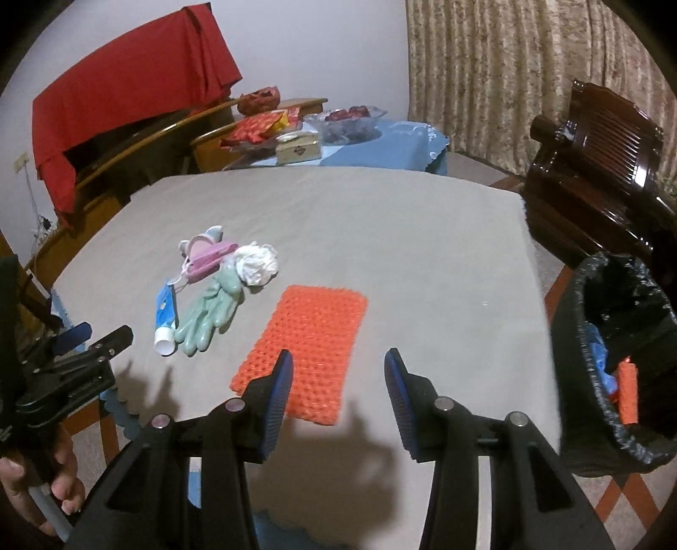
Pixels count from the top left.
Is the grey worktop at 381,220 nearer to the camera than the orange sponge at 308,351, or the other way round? the orange sponge
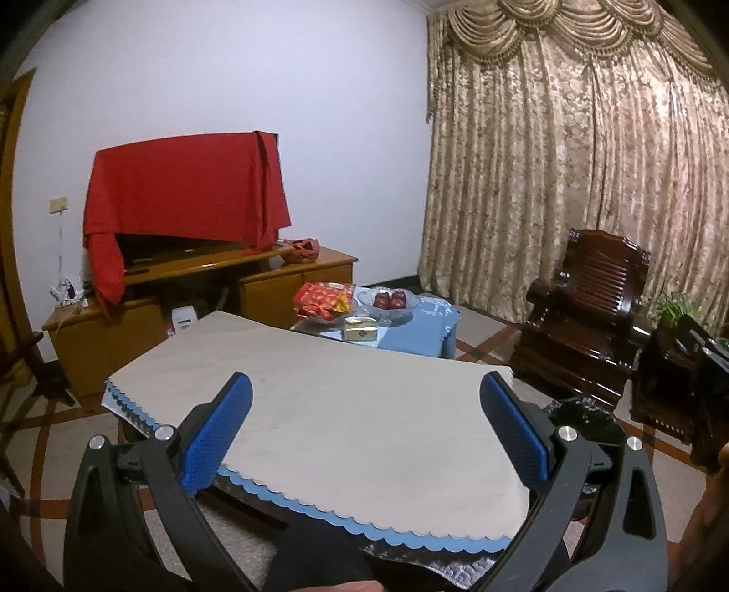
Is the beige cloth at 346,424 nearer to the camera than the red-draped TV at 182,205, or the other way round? the beige cloth
